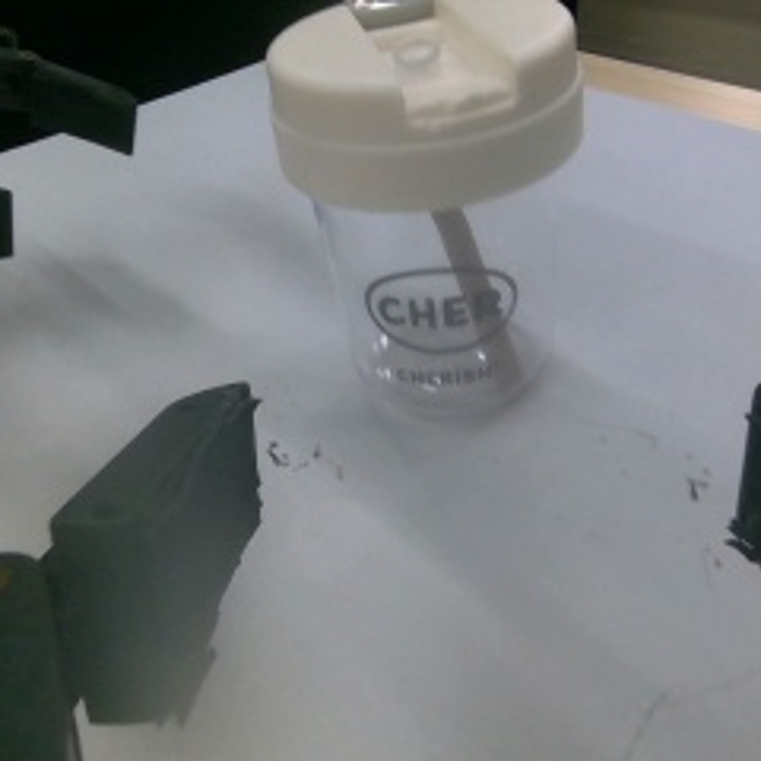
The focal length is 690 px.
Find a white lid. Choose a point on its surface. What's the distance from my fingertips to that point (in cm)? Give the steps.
Where the fingertips would meet: pixel (491, 420), depth ~ 11.2 cm
White lid: pixel (429, 103), depth ~ 15.2 cm
Forward = object depth - fingertip depth = 15.2 - 11.2 = 4.0 cm
Right of the fingertips ~ -1.0 cm
Down from the fingertips ~ -6.8 cm
Straight-line distance = sqrt(forward**2 + right**2 + down**2) = sqrt(4.0**2 + (-1.0)**2 + (-6.8)**2) = 8.0 cm
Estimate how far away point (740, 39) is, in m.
1.356
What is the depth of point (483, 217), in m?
0.171
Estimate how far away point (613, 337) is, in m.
0.252
